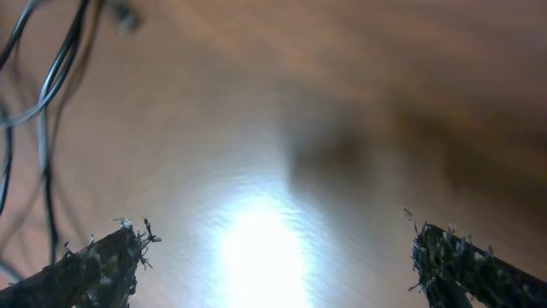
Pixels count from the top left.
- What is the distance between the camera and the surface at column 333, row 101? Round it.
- 6 inches
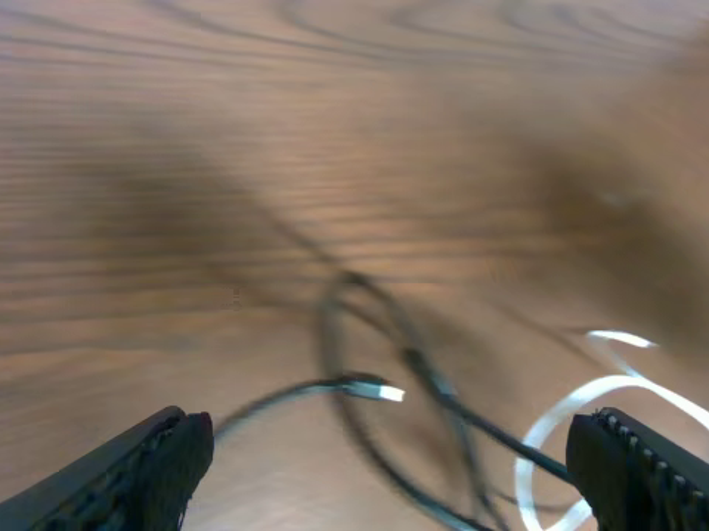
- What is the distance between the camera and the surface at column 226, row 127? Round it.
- 13 inches
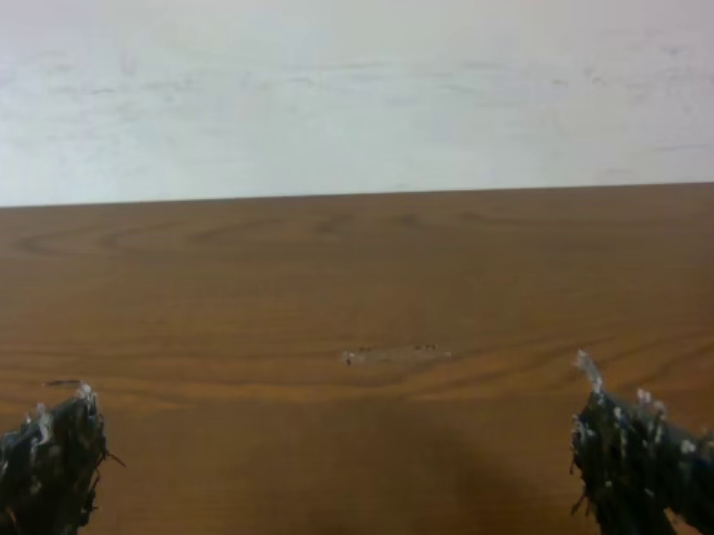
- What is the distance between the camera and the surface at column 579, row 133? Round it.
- 24 inches
